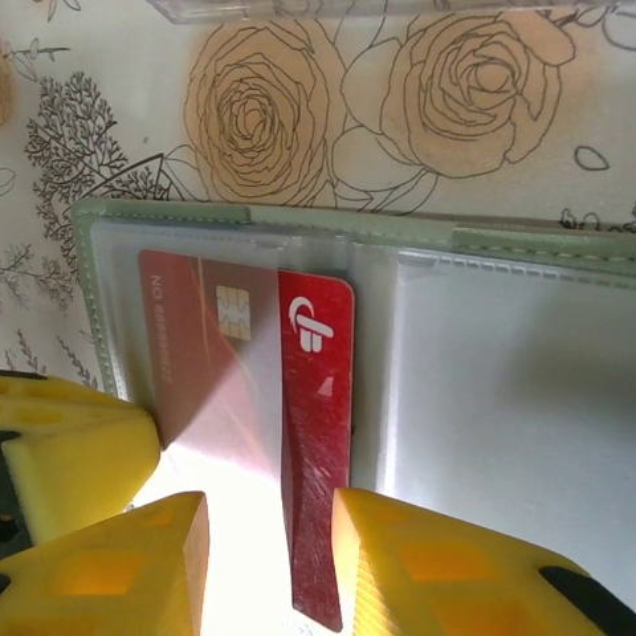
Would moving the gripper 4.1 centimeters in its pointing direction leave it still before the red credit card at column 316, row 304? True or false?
False.

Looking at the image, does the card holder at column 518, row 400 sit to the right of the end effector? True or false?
True.

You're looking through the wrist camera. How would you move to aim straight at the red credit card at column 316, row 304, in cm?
right: 0.8, then up: 3.3

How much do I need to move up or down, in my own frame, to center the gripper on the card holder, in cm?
up: 2.4

